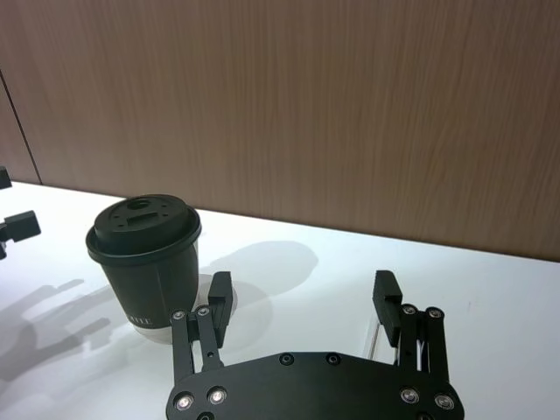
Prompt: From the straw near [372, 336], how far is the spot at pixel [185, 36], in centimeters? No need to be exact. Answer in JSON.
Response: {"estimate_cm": 39}

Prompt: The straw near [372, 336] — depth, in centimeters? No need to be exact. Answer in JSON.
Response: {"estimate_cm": 30}

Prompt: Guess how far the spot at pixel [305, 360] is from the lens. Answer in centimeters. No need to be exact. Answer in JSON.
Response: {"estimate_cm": 11}

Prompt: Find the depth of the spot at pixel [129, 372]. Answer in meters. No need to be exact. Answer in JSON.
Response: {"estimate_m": 0.27}

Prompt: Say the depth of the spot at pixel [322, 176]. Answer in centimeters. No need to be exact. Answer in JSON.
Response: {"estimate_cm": 44}

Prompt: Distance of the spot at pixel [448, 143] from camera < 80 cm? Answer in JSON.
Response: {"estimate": true}

